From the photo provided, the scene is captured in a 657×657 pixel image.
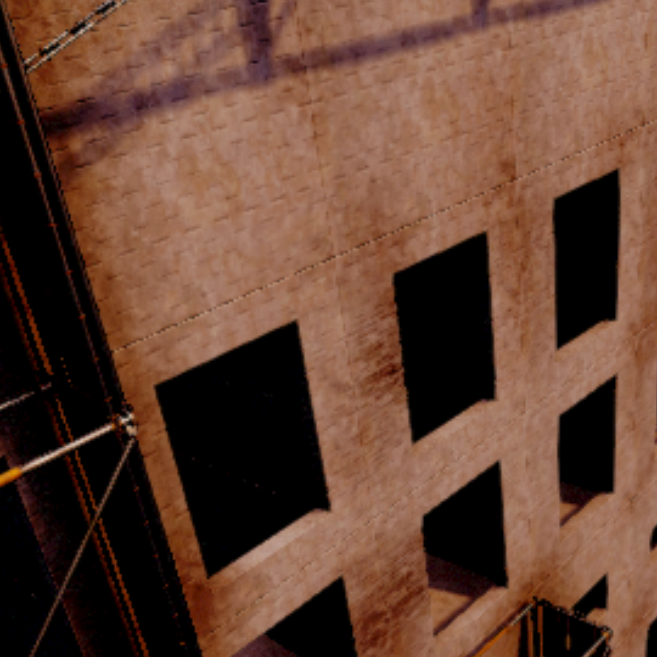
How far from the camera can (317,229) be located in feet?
32.8

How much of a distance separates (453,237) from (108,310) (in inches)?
226

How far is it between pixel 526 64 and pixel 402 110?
111 inches

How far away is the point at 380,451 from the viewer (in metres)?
11.4

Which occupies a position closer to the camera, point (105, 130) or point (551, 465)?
point (105, 130)

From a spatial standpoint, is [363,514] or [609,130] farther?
[609,130]

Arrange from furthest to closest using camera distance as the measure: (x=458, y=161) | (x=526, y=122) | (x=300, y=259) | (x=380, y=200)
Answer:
(x=526, y=122) → (x=458, y=161) → (x=380, y=200) → (x=300, y=259)

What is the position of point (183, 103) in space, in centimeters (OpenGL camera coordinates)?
(-152, 224, -845)

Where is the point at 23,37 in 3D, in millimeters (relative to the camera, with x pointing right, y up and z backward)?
(-2715, 2493, -7220)

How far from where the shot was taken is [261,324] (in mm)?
9520

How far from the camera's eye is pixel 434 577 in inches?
626

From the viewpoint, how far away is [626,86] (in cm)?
1470

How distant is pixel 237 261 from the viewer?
9159 mm

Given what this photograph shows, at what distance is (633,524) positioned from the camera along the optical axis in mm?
18189

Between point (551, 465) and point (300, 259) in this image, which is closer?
point (300, 259)

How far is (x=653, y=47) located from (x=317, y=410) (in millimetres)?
9495

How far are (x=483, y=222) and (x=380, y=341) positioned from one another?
8.76 feet

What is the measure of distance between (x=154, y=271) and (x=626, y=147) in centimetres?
1005

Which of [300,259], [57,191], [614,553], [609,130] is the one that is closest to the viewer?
[57,191]

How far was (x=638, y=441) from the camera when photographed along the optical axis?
1757 cm

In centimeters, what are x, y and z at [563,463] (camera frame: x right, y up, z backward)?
(550, -330, -1852)

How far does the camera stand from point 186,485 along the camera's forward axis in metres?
15.0

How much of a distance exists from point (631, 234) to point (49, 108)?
38.4ft
